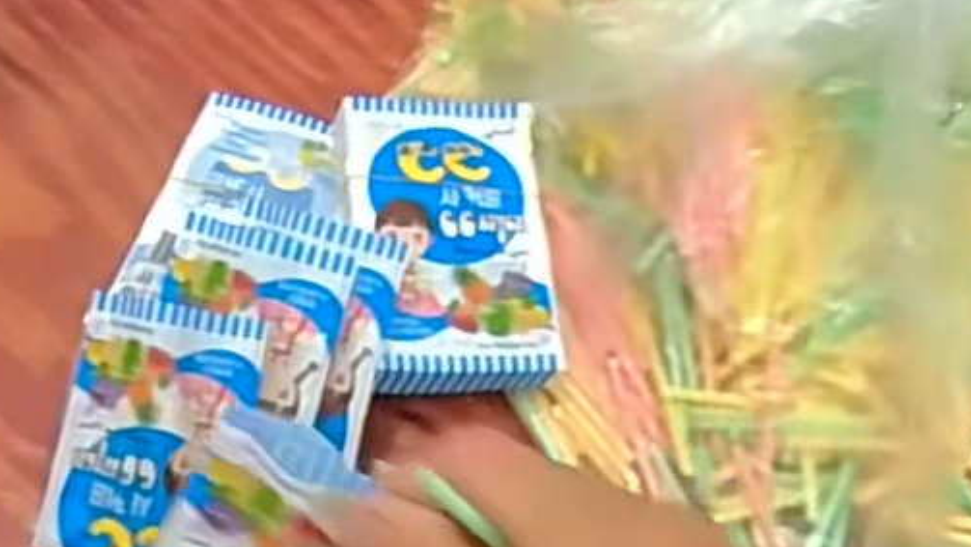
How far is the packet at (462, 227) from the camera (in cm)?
44.5
